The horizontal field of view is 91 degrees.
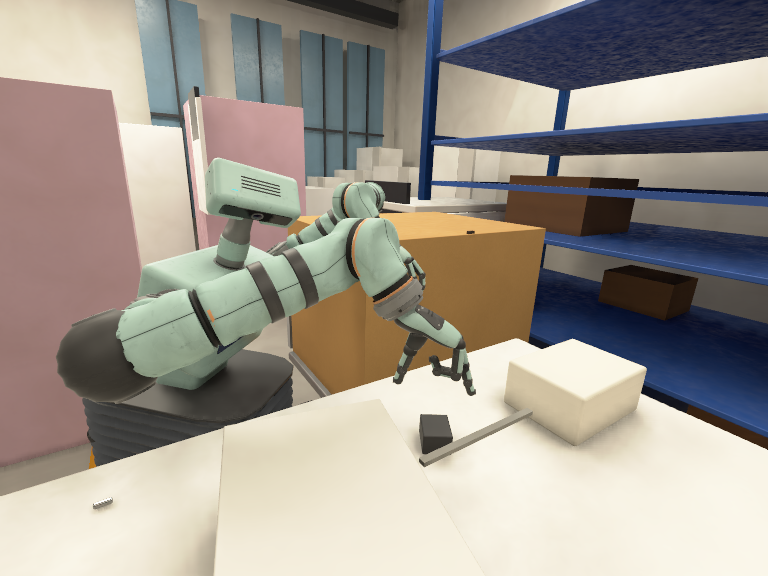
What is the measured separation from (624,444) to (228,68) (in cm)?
530.2

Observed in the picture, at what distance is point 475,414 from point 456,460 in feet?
0.373

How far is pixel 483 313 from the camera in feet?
4.816

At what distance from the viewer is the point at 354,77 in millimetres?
5047

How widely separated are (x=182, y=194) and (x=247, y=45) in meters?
2.086

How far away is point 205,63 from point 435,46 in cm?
330.5

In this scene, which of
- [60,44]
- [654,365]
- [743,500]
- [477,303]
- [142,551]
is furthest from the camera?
[60,44]

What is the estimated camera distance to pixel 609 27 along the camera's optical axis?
1771 millimetres

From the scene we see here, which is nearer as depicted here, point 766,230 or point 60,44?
point 766,230

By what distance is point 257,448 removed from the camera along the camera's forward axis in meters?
0.356

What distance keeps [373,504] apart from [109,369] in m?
0.266

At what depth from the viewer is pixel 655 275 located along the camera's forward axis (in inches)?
93.88

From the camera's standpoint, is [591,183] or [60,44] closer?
[591,183]

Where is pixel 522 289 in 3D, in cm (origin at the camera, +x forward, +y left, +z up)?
(156.4, -57.6, -0.6)

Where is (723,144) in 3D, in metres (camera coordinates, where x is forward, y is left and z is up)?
(1.873, -1.690, 0.714)

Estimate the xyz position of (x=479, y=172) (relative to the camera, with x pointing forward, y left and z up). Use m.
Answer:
(3.582, -0.910, 1.100)

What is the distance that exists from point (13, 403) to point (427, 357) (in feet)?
5.756

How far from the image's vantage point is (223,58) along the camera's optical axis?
440.5cm

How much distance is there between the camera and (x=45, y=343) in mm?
1595

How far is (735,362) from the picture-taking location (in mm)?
1736

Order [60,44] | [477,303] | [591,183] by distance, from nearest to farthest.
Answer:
[477,303]
[591,183]
[60,44]

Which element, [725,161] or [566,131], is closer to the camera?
[566,131]

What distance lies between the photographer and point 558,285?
2.907 metres
